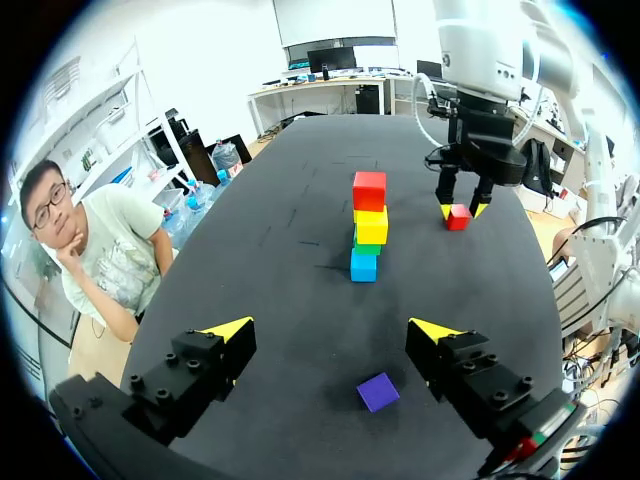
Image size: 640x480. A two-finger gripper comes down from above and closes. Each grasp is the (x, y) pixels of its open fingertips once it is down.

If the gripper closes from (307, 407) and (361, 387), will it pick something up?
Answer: No

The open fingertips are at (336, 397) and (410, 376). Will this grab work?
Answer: Yes

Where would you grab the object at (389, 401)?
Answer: [[353, 404], [398, 379]]

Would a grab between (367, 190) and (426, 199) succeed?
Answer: No

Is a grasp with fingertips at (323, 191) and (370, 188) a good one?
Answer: No

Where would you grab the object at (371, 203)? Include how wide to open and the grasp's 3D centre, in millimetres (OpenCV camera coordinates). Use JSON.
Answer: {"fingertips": [[343, 209], [396, 210]], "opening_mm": 55, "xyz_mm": [42, -36, 213]}

